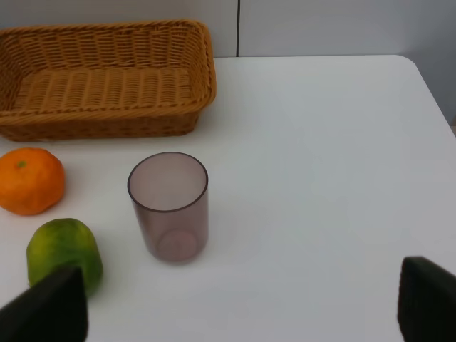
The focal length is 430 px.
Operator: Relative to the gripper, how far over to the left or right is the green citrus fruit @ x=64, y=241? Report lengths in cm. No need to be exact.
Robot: 14cm left
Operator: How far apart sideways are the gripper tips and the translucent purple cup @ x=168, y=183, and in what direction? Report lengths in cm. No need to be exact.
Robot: 6cm left
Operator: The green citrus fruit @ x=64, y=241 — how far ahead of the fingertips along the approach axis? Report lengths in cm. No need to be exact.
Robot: approximately 22cm
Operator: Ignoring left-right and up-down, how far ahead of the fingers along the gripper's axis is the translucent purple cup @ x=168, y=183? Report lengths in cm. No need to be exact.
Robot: approximately 27cm
